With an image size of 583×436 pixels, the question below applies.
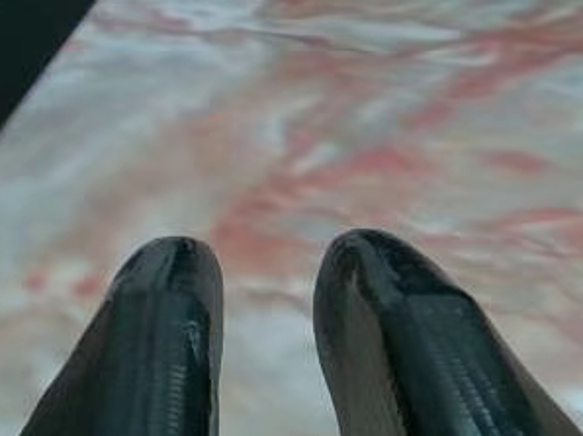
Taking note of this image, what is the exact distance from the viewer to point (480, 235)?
287 mm

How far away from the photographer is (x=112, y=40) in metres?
0.52

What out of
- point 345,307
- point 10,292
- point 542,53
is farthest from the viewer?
point 542,53

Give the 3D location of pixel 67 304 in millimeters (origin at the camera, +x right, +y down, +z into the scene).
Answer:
(-80, 31, 280)

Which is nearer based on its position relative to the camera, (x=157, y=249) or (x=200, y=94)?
(x=157, y=249)

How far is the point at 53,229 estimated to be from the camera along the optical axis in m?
0.32

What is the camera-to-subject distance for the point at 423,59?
1.389 ft

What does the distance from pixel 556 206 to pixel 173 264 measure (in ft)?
0.77

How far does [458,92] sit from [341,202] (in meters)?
0.10

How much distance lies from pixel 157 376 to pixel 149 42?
0.46 meters

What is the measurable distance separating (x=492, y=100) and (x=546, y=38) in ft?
0.26

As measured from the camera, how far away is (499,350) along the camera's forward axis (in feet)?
0.24

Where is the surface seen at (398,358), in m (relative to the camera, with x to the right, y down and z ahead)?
(0.009, 0.012, 0.071)

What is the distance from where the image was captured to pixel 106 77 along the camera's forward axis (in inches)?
18.15

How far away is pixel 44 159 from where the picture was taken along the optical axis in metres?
0.38

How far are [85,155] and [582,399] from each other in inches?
9.72

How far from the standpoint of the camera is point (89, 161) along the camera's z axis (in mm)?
370

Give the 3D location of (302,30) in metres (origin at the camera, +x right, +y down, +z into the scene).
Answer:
(0.006, -0.114, 0.485)

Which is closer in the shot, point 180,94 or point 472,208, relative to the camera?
point 472,208

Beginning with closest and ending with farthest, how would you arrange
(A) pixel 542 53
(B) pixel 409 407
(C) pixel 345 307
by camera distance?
1. (B) pixel 409 407
2. (C) pixel 345 307
3. (A) pixel 542 53

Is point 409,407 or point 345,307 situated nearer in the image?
point 409,407

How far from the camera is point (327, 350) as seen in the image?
0.10 metres
